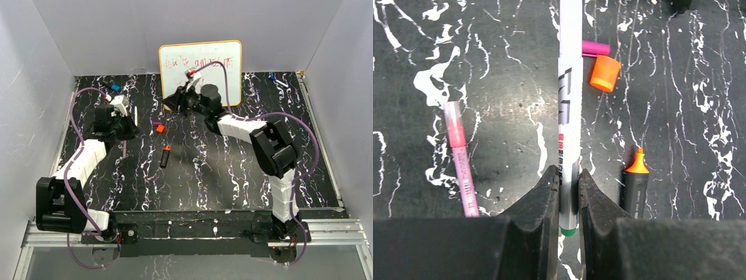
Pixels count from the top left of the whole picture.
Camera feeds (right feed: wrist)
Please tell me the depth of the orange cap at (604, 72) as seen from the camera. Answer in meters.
0.256 meters.
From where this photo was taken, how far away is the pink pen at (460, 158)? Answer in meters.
0.220 meters.
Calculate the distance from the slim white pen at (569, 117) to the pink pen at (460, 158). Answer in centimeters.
14.6 centimeters.
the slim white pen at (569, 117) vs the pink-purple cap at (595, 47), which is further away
The pink-purple cap.
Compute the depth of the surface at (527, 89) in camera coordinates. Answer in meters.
0.247 meters.
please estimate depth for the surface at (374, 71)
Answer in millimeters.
208 millimeters.
